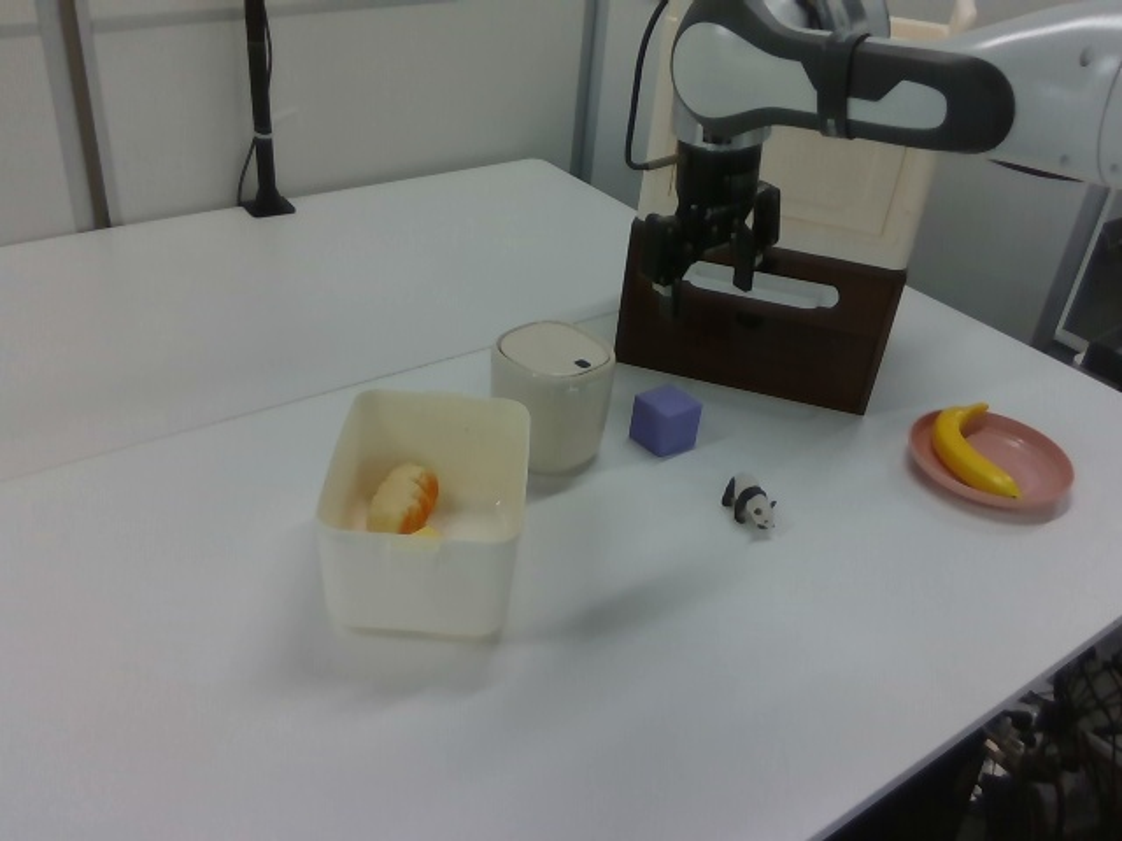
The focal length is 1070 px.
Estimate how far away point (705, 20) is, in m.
0.747
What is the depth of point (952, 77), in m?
0.649
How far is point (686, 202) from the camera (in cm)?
95.5
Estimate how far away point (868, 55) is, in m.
0.679
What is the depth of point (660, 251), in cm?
95.6
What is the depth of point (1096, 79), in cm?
61.9
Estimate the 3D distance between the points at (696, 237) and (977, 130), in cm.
34.5
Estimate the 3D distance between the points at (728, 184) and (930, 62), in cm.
28.7
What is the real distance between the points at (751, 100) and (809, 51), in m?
0.055
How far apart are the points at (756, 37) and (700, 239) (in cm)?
26.2
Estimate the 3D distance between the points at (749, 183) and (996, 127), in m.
0.307
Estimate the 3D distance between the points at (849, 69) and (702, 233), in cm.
29.4
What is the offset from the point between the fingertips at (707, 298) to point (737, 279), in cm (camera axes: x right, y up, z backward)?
3.2, 2.1, -1.9
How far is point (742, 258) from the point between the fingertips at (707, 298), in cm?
5.2
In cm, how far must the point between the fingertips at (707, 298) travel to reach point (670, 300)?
5.4
